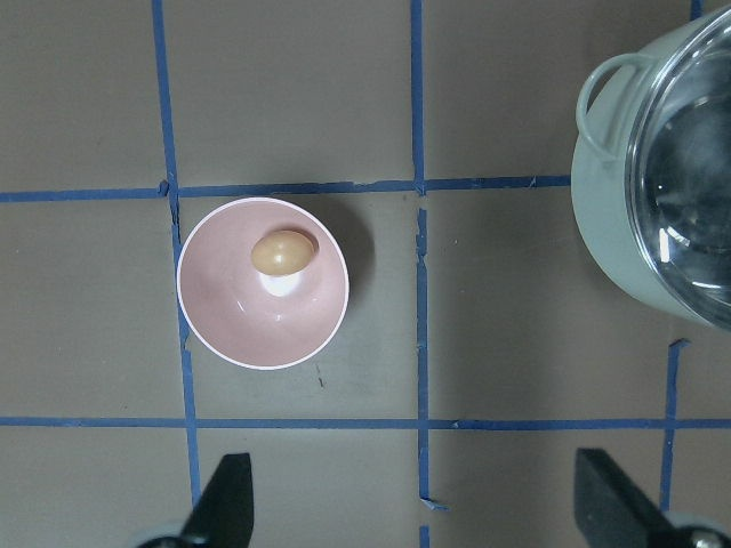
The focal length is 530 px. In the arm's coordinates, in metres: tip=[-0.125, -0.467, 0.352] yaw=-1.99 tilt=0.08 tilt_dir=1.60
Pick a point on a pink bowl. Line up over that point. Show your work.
Pink bowl: at (263, 331)
Going straight down, the gripper lands at: (408, 283)
Offset right in the picture: about -0.138 m
Offset up in the picture: about -0.043 m
Picture right, in the arm's axes = (cos(yaw), sin(yaw)) = (cos(-1.99), sin(-1.99)) = (-0.407, -0.913)
Picture up, in the arm's axes = (-sin(yaw), cos(yaw)) = (0.913, -0.407)
Move = offset right * picture right + offset up * picture up = -0.138 * (-0.407, -0.913) + (-0.043) * (0.913, -0.407) = (0.017, 0.143) m
Goal = tip + move = (-0.125, -0.467) + (0.017, 0.143) = (-0.108, -0.324) m
Distance to move = sqrt(0.017^2 + 0.143^2) = 0.144 m
Lined up already (within 0.02 m)? 0.144 >= 0.02, so no
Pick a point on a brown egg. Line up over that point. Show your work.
Brown egg: at (282, 252)
Going straight down, the gripper lands at: (408, 283)
Offset right in the picture: about -0.115 m
Offset up in the picture: about 0.033 m
Picture right, in the arm's axes = (cos(yaw), sin(yaw)) = (cos(-1.99), sin(-1.99)) = (-0.407, -0.913)
Picture up, in the arm's axes = (-sin(yaw), cos(yaw)) = (0.913, -0.407)
Move = offset right * picture right + offset up * picture up = -0.115 * (-0.407, -0.913) + 0.033 * (0.913, -0.407) = (0.077, 0.092) m
Goal = tip + move = (-0.125, -0.467) + (0.077, 0.092) = (-0.048, -0.375) m
Distance to move = sqrt(0.077^2 + 0.092^2) = 0.120 m
Lined up already (within 0.02 m)? 0.120 >= 0.02, so no
